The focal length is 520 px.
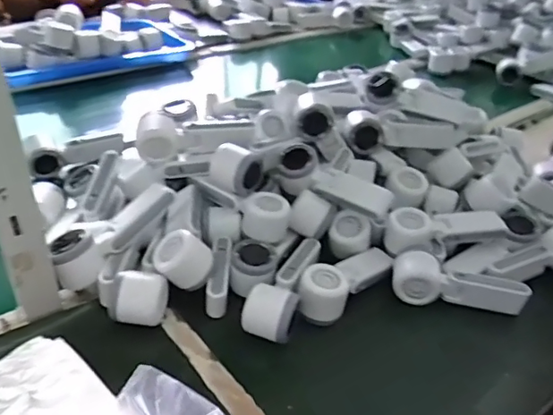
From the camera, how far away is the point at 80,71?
1.196m

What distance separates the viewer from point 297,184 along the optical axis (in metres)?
0.723

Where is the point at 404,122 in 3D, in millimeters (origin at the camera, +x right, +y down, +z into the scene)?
(207, -138, 843)

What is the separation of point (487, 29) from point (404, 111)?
0.703m

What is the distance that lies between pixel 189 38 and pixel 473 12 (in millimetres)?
805

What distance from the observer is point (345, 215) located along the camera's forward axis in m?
0.709

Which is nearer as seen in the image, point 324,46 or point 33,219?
point 33,219

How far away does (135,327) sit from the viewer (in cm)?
59.4

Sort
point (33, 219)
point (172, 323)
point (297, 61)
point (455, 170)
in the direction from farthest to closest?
point (297, 61), point (455, 170), point (172, 323), point (33, 219)

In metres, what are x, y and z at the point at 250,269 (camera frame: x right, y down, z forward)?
(-0.032, 0.075, 0.626)

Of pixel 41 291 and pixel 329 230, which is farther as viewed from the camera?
pixel 329 230

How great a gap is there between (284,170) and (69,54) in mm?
727

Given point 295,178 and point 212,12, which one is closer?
point 295,178

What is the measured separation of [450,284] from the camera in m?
0.661

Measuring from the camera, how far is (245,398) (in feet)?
1.746

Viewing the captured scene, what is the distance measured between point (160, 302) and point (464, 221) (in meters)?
0.447

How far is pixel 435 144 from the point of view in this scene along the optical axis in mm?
850

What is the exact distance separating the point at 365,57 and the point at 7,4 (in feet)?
3.666

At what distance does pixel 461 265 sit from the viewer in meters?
0.763

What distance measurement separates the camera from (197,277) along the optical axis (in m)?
0.605

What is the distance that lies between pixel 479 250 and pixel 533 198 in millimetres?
114

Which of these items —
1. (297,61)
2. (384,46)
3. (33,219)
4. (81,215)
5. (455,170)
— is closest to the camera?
(33,219)

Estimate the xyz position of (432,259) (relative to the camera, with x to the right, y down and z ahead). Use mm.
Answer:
(201, 67, 669)
